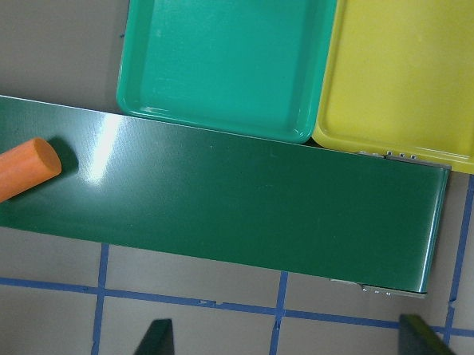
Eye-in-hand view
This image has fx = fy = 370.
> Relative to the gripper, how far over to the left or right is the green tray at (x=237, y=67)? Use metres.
left by 0.04 m
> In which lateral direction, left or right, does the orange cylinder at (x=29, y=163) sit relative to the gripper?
left
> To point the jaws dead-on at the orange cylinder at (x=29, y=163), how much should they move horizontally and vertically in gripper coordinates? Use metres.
left by 0.26 m, up by 0.06 m
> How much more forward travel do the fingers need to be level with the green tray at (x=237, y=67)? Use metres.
0.35 m
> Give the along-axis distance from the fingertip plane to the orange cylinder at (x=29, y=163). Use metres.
0.25 m
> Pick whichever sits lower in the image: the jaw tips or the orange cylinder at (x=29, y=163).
the jaw tips
